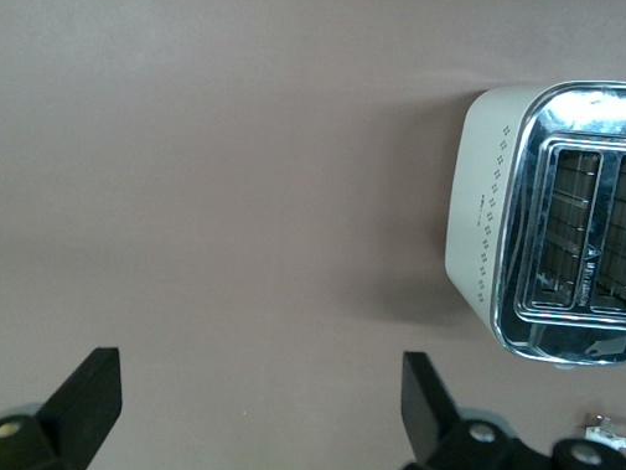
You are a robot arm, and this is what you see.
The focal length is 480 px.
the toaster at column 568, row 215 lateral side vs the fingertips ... Right
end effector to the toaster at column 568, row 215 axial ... 272 mm
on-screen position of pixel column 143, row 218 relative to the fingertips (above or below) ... Above
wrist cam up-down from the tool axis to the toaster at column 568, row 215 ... 2 mm up
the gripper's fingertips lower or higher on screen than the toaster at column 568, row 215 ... Lower
